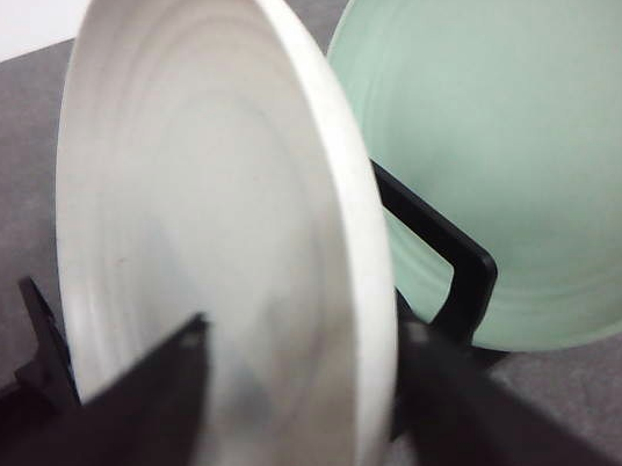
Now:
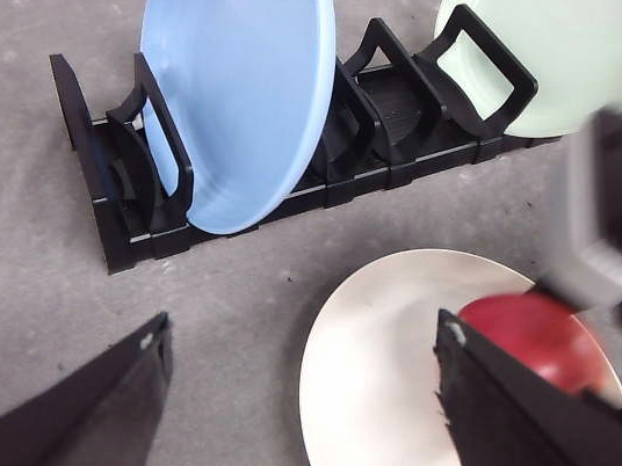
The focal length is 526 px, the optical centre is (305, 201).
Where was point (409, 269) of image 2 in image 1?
out of view
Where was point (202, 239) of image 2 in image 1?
out of view
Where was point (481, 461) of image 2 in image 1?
on the gripper
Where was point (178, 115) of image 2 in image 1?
out of view
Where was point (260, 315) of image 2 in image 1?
out of view
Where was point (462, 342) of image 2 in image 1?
on the gripper
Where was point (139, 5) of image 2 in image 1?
out of view
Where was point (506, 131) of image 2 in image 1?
[474, 344]
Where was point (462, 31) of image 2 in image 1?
hidden
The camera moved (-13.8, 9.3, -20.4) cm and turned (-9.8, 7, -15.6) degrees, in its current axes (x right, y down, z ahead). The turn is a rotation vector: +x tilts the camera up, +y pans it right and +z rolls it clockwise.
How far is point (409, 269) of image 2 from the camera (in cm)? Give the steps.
Match in image 1: out of view, so can't triangulate
Depth by eye: about 35.9 cm
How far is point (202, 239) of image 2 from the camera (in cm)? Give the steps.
Match in image 1: out of view, so can't triangulate
Depth by eye: about 36.4 cm
